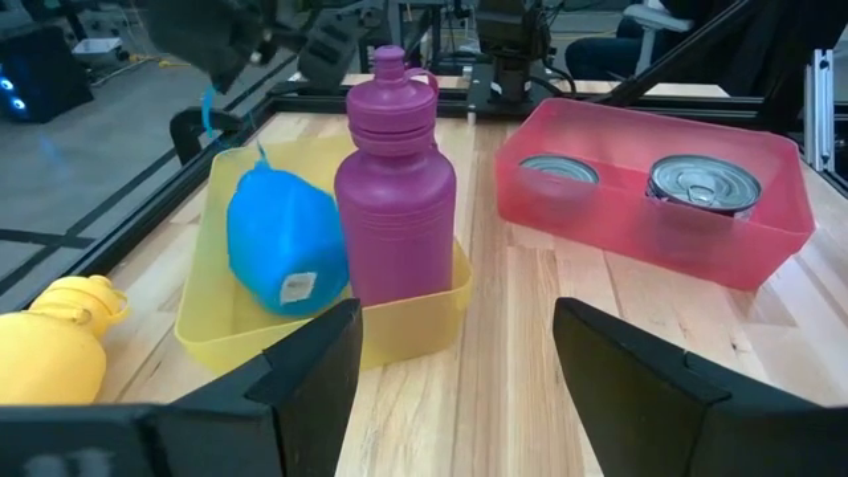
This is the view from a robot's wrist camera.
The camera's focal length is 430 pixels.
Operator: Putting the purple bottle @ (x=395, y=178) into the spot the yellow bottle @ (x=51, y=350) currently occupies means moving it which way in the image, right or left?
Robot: Left
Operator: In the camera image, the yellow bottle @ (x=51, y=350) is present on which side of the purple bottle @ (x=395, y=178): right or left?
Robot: Left
